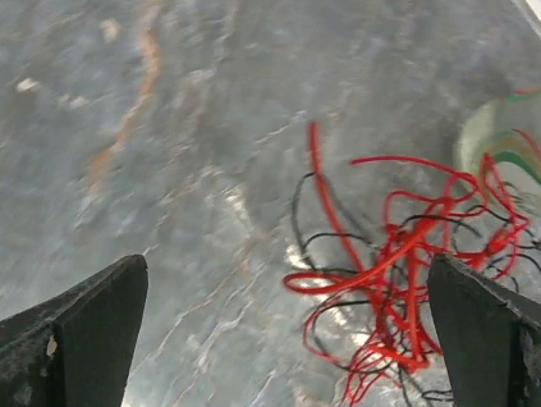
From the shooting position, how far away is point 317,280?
0.268 meters

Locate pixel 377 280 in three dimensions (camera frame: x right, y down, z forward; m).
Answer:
(0.058, 0.042, 0.267)

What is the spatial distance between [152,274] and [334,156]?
11.2cm

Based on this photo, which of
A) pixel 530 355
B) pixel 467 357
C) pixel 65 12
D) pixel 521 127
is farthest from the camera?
pixel 65 12

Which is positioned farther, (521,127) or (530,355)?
(521,127)

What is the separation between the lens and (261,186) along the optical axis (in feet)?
0.860

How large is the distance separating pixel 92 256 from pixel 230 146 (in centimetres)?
8.8

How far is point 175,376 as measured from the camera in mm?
259

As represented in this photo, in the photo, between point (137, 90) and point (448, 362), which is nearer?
point (448, 362)

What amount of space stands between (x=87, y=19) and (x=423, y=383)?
0.864ft

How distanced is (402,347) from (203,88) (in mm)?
168

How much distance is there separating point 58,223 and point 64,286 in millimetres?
31

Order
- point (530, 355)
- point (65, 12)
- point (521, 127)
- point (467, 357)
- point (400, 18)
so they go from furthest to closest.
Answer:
point (400, 18)
point (65, 12)
point (521, 127)
point (467, 357)
point (530, 355)

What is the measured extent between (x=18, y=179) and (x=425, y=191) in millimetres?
210

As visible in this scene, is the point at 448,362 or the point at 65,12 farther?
the point at 65,12

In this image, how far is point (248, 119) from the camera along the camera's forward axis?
10.23 inches

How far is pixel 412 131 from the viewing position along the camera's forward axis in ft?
0.899

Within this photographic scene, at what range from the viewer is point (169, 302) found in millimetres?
257

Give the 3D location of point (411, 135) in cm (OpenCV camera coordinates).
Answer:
(7.8, -3.8, 27.4)

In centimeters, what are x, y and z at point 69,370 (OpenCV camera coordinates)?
(-4.0, 3.3, 10.0)

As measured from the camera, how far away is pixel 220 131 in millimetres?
258

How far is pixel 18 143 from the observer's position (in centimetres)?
24.3

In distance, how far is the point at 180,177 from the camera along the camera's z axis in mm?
256
